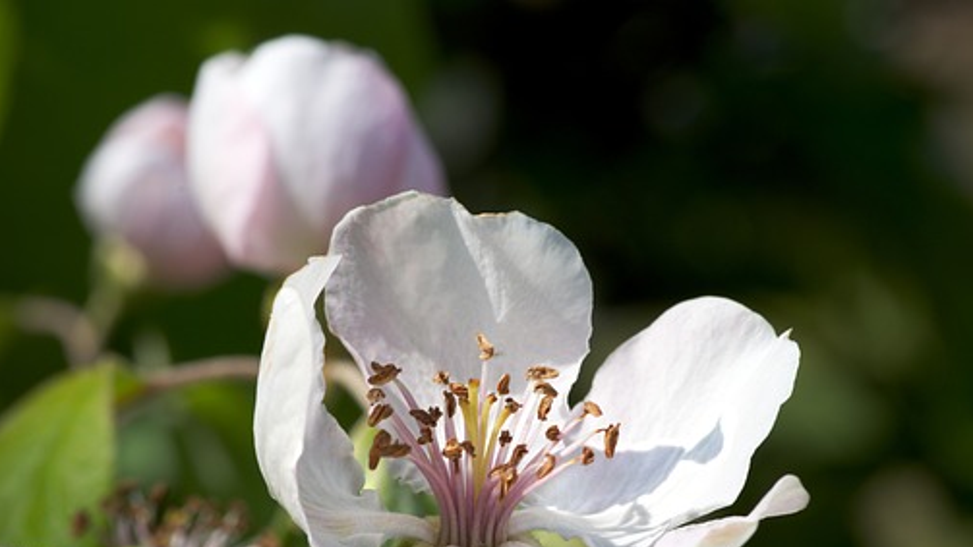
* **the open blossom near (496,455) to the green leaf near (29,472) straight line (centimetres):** 4.4
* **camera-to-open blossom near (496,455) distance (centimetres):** 23.2
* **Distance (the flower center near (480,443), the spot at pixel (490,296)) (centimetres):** 1.2
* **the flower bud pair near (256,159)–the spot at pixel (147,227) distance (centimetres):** 5.4
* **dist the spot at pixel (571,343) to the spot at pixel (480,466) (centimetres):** 1.3
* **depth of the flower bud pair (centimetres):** 24.9
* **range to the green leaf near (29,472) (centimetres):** 24.8
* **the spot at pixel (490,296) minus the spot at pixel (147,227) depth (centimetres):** -7.5
